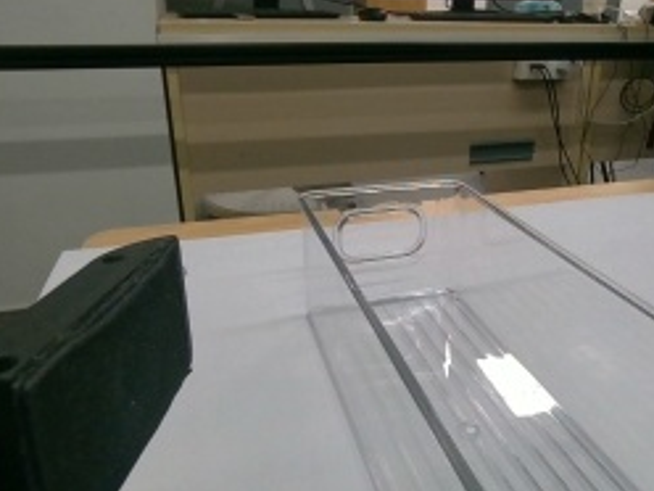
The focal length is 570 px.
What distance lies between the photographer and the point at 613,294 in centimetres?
20.6

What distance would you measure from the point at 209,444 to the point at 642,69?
175.5 cm

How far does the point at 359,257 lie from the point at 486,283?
0.079 metres

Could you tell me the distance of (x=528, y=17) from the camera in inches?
65.09

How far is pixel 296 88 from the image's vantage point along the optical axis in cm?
143.8

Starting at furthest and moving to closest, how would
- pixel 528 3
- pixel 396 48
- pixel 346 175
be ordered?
pixel 528 3 → pixel 346 175 → pixel 396 48

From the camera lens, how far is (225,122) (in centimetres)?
144.3

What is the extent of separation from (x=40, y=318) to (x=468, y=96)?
1.574 metres

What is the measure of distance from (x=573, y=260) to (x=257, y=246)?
264 mm

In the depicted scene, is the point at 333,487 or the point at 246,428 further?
the point at 246,428

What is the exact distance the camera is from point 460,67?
58.53 inches

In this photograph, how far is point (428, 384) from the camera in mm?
277

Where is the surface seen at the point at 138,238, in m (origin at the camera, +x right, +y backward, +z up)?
(-0.160, -0.517, 0.006)

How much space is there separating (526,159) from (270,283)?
4.724 feet

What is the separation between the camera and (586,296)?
223 millimetres

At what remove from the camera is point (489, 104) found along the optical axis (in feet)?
5.076

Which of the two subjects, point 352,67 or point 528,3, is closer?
point 352,67

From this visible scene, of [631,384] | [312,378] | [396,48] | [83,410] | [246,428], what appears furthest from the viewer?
[396,48]

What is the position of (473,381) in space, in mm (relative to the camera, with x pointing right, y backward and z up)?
(72, -278, -67)

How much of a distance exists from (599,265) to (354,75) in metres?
1.158

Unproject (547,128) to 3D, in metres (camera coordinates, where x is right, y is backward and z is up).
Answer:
(0.647, -1.604, 0.345)

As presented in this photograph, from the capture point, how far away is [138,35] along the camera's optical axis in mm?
1294
